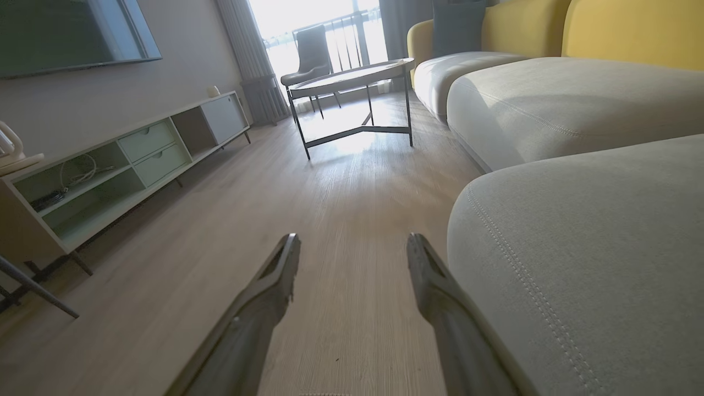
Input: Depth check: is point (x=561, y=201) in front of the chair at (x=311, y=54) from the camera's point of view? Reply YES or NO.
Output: YES.
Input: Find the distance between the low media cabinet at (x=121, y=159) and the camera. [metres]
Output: 1.414 metres, roughly.
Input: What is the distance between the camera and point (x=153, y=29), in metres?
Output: Maybe 2.241 metres.
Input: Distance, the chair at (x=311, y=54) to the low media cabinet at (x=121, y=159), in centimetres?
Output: About 234.3 centimetres.
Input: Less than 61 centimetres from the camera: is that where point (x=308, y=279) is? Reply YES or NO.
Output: NO.
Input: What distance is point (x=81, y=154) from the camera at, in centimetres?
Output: Around 128.2 centimetres.
